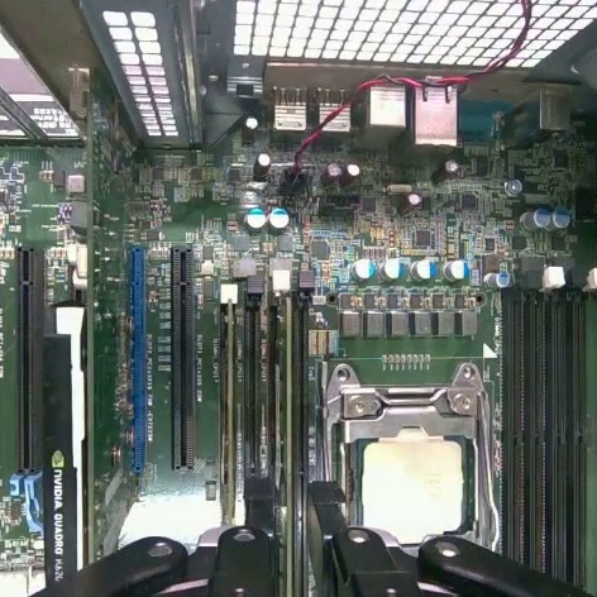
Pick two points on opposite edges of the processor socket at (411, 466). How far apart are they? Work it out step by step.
Actual size ≈ 6.7 cm
Endpoints: (411, 386), (411, 544)
Apparent size = 544 - 386 = 158 px
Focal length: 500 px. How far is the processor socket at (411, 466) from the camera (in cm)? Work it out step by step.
Depth = focal length × actual size / apparent size = 500 × 6.7 / 158 = 21.2 cm
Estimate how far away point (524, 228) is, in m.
0.22
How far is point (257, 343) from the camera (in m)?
0.21
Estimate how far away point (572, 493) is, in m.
0.22
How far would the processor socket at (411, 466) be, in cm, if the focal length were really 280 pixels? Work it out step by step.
Depth = focal length × actual size / apparent size = 280 × 6.7 / 158 = 11.9 cm
